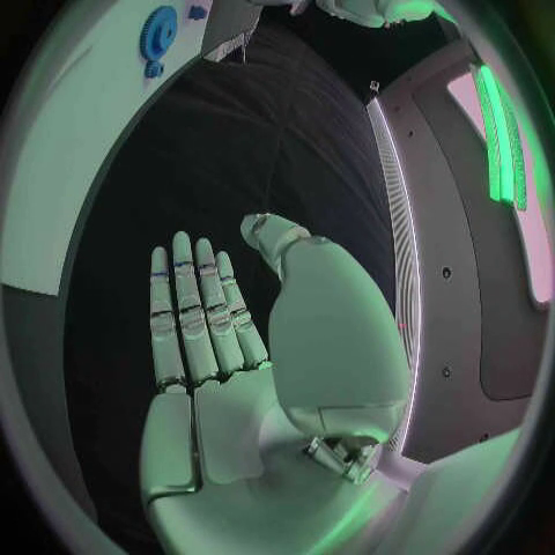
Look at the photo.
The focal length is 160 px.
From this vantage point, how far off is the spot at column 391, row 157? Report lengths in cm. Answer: 125
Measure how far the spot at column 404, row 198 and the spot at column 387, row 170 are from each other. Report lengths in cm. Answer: 29
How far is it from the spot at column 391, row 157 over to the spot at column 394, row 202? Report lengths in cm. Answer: 53
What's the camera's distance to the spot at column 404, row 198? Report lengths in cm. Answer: 117
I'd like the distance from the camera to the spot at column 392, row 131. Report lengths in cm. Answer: 127
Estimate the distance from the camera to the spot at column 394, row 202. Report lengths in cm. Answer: 117
